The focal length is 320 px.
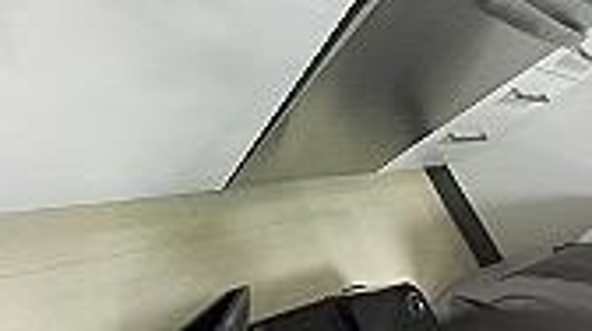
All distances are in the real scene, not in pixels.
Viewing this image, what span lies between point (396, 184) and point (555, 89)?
0.640 metres

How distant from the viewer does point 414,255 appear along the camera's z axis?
124.4 centimetres

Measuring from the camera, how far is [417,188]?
4.850ft

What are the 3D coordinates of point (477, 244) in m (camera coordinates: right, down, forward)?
(0.789, 0.349, 1.393)

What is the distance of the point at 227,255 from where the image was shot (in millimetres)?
881

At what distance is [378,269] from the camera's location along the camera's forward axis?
112.1 cm

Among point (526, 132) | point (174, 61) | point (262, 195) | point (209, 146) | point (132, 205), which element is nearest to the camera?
point (174, 61)

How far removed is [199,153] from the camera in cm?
66.7

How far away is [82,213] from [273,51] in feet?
2.049

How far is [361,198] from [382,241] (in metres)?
0.177

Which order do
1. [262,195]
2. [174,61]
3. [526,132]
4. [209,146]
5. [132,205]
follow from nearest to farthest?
[174,61], [209,146], [132,205], [262,195], [526,132]

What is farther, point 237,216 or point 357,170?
point 357,170

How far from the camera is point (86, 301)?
689 millimetres

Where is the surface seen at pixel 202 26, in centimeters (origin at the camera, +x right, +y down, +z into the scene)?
(-11.5, -17.2, 39.7)

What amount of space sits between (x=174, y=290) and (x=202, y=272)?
7.8 cm

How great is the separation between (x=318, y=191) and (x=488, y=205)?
29.80 inches

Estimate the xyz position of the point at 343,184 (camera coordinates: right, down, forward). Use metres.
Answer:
(0.186, 0.078, 1.250)

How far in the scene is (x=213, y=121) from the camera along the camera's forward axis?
58.0cm

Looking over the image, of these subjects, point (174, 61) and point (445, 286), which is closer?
point (174, 61)

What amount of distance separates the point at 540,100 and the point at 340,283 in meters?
0.864

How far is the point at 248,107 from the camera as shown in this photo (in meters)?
0.576

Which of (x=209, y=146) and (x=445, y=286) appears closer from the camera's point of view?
(x=209, y=146)

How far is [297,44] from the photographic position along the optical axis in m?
0.469
